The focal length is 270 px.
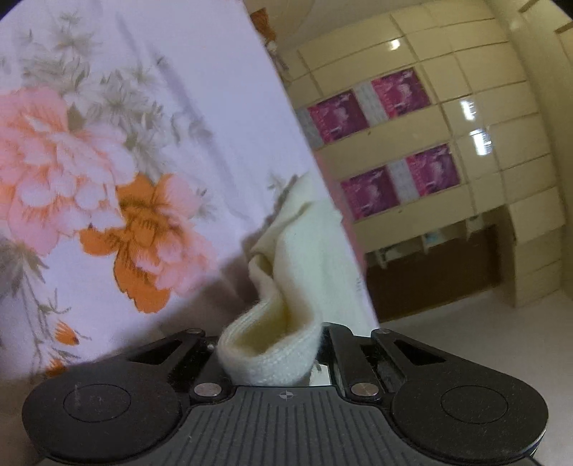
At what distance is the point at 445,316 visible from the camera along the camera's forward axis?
9.765ft

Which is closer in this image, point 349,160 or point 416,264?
point 349,160

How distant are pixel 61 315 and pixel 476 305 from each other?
3.760 m

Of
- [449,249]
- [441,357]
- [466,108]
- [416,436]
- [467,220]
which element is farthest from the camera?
[449,249]

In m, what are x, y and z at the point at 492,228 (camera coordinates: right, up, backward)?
(2.402, 0.287, -2.512)

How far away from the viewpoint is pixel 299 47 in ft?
6.251

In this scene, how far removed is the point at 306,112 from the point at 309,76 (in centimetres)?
35.4

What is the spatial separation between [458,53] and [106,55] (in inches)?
107.46

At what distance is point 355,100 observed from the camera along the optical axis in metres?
2.011

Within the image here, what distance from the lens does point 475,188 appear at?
2.006 m

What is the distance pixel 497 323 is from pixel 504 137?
2.039 meters

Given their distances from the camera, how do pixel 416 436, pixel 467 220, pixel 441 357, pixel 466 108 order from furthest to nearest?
pixel 467 220 > pixel 466 108 > pixel 441 357 > pixel 416 436

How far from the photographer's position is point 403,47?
1678 millimetres

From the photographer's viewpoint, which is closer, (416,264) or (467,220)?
(467,220)

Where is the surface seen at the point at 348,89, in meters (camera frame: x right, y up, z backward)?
(0.516, 1.409, -1.984)

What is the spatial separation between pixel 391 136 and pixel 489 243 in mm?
1855

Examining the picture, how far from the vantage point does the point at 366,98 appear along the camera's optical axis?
6.504ft

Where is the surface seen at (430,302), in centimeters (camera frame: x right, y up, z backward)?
(181.6, -63.8, -309.6)

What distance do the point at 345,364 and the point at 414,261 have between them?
319.3 centimetres

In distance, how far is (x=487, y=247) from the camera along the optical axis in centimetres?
262.1

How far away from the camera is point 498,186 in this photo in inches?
75.80

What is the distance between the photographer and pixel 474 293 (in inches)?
113.88

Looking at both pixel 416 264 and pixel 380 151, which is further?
pixel 416 264
